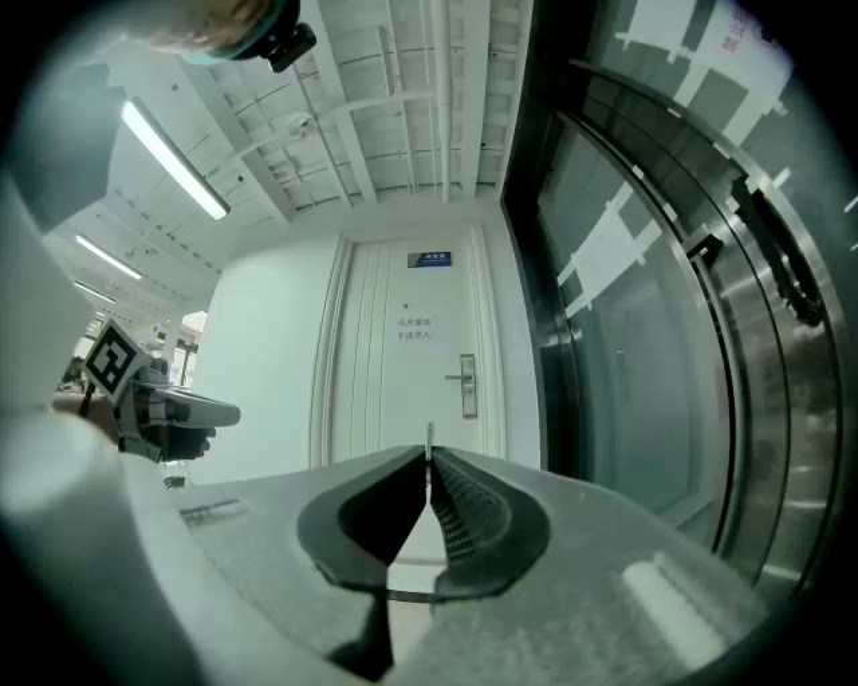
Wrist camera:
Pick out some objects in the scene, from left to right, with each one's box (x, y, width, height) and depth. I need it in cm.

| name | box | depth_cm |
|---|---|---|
| white door | [331, 236, 154, 356] | 119.4 |
| white paper sign | [387, 312, 58, 39] | 115.3 |
| blue door sign | [408, 251, 44, 17] | 130.0 |

